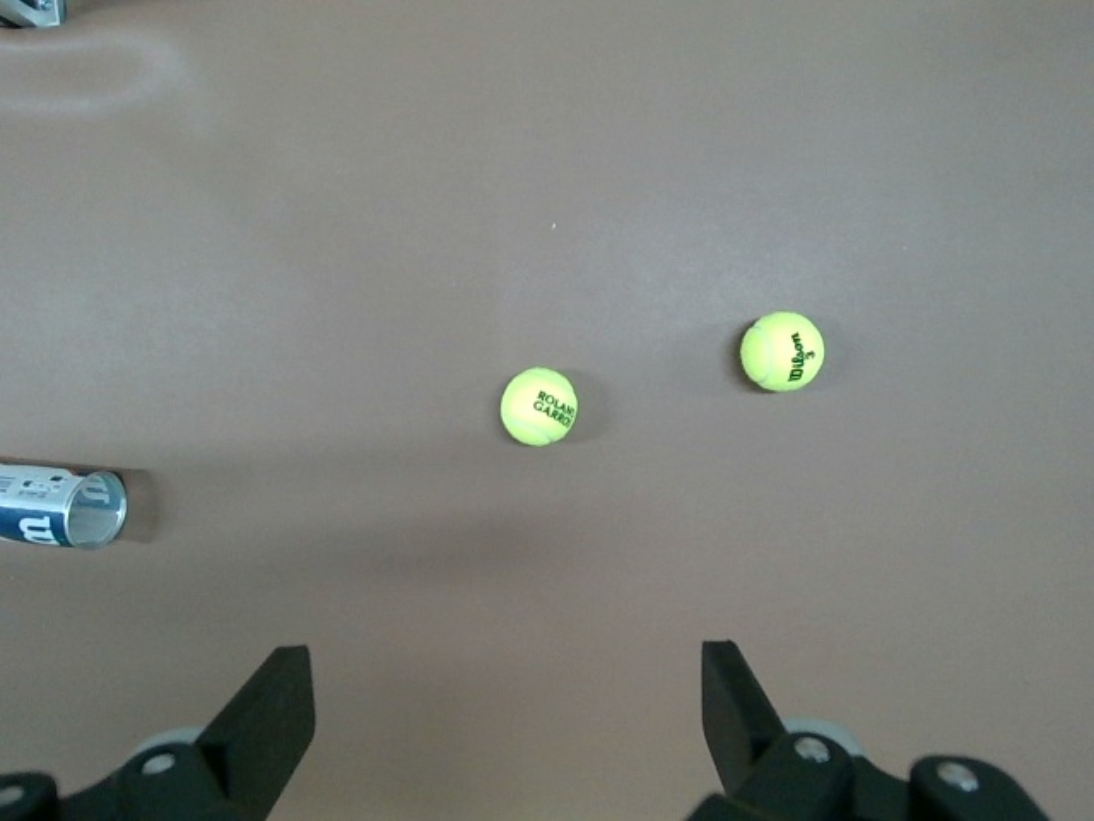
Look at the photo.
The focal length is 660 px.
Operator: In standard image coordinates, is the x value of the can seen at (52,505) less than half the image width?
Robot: Yes.
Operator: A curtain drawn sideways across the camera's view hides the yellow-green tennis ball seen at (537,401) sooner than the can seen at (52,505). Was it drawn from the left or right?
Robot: Right.
